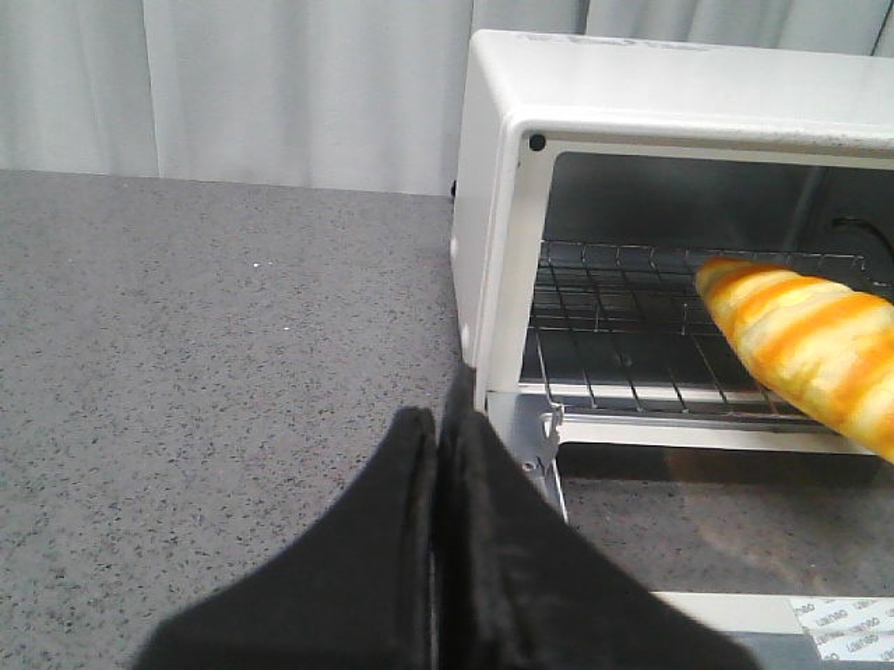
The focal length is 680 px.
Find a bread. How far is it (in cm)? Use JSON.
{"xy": [810, 351], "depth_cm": 32.6}
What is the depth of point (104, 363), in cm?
45.6
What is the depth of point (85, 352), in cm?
46.5
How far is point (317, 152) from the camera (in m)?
0.72
